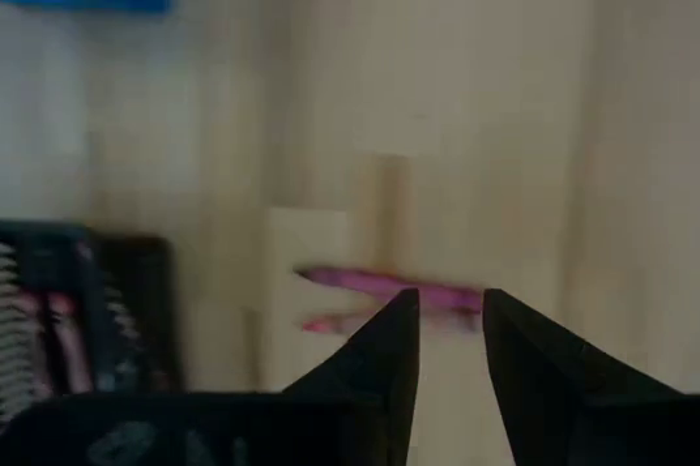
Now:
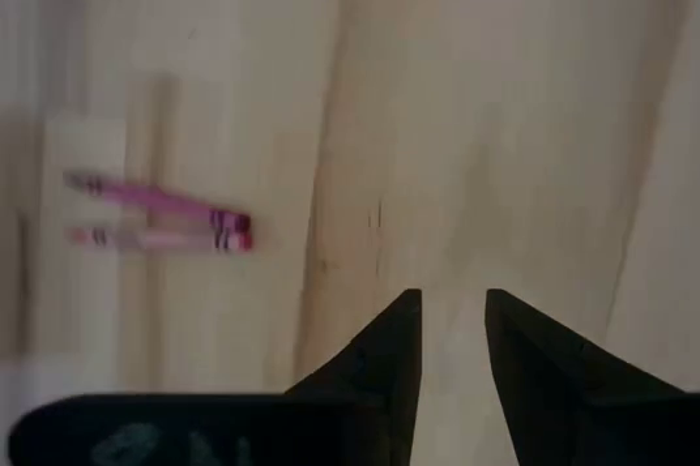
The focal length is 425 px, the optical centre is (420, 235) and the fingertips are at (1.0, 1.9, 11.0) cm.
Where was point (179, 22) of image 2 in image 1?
[405, 101]
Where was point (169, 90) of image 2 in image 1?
[397, 172]
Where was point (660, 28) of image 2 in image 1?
out of view
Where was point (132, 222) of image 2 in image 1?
[365, 309]
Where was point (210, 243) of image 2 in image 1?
[453, 324]
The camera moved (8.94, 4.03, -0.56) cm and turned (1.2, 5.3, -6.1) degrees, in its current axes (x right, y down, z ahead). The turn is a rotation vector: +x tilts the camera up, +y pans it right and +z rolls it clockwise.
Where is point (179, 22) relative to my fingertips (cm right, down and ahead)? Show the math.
Same point in image 1: (405, 101)
Lens distortion: small
Without the rotation = (405, 101) rotated by (-1.2, -5.3, 6.1) degrees = (380, 107)
Disparity in x = 380 - 179 = 201 px
Pixels from centre = 380 - 420 = -40 px
Depth = (focal length * move right - pixels from centre * move ahead) / disparity = (425 * 8.94 - (-40) * (-0.56)) / 201 = (3799.5 - 22.4) / 201 = 3777.1 / 201 = 18.8 cm
Right of the camera: about -10.8 cm
Down from the camera: about -9.6 cm
Offset = (right, down, depth) - fingertips = (-10.8, -9.6, 18.8) - (1.0, 1.9, 11.0) = (-11.8, -11.5, 7.8) cm
Between the fingers? no
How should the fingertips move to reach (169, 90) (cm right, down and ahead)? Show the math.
Same point in image 1: (397, 172)
Lens distortion: small
Without the rotation = (397, 172) rotated by (-1.2, -5.3, 6.1) degrees = (364, 176)
Disparity in x = 364 - 169 = 195 px
Pixels from centre = 364 - 420 = -56 px
Depth = (focal length * move right - pixels from centre * move ahead) / disparity = (425 * 8.94 - (-56) * (-0.56)) / 195 = (3799.5 - 31.36) / 195 = 3768.14 / 195 = 19.3 cm
Right of the camera: about -11.6 cm
Down from the camera: about -6.7 cm
Offset = (right, down, depth) - fingertips = (-11.6, -6.7, 19.3) - (1.0, 1.9, 11.0) = (-12.6, -8.6, 8.3) cm
Between the fingers? no
